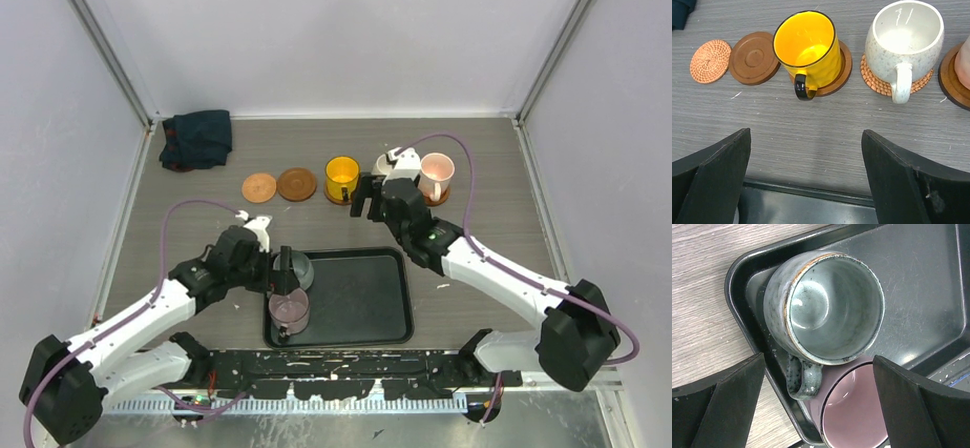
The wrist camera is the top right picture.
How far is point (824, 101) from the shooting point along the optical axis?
353 millimetres

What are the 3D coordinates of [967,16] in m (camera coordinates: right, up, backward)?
(0.227, 0.149, -0.342)

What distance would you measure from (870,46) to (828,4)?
18.3cm

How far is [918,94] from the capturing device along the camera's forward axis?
1.065ft

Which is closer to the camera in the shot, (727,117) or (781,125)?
(781,125)

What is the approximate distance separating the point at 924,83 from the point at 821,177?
8.10 inches

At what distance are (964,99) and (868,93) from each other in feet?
0.42

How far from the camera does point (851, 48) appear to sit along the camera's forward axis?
0.37m

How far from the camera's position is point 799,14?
29.7 cm

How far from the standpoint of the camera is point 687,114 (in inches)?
15.92

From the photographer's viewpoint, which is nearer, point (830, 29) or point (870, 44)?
point (870, 44)

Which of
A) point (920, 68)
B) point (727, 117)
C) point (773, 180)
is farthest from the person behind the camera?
point (727, 117)

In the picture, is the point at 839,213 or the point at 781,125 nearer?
the point at 839,213

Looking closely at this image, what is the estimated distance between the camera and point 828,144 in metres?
0.33

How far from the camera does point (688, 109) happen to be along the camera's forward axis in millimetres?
407

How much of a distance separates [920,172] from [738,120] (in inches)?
13.81

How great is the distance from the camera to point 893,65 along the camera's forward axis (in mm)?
265

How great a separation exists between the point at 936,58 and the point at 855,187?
19.8 cm

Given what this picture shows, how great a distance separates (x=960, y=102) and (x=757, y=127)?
0.31 meters

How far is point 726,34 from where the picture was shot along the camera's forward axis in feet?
1.44

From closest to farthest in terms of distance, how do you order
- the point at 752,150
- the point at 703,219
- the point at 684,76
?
1. the point at 703,219
2. the point at 752,150
3. the point at 684,76

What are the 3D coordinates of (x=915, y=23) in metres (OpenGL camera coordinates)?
(0.121, 0.113, -0.280)

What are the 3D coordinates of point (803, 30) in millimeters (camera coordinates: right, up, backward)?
(-26, 124, -323)
